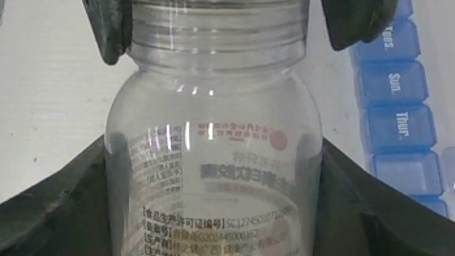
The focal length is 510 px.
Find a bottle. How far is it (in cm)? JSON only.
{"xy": [213, 136], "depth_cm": 9.7}
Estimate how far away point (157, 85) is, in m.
0.10
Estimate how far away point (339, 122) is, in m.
0.32
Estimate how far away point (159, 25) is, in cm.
9.5
